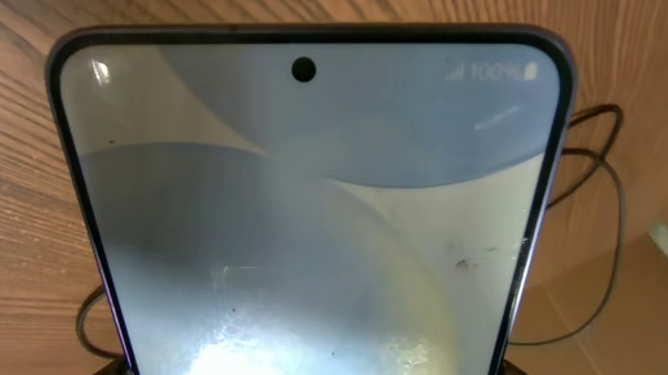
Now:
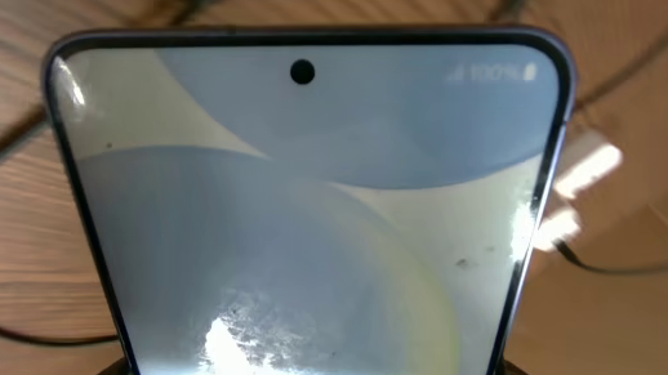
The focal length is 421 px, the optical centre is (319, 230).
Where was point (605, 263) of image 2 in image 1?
hidden
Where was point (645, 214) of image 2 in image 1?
[539, 289]
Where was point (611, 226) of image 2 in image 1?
hidden
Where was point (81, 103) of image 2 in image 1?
moved
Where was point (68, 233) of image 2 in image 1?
hidden
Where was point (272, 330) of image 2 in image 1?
moved
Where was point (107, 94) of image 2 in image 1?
moved
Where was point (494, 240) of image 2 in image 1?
moved
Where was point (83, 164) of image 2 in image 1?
on the gripper
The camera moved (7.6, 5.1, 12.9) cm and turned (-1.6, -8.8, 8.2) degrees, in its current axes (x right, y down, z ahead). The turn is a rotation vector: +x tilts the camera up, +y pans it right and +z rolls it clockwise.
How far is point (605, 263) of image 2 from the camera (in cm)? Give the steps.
Match in image 1: hidden, so can't triangulate
Depth by eye ≈ 68.2 cm
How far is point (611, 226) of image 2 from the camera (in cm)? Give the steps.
Match in image 1: hidden, so can't triangulate
Depth by eye ≈ 68.2 cm
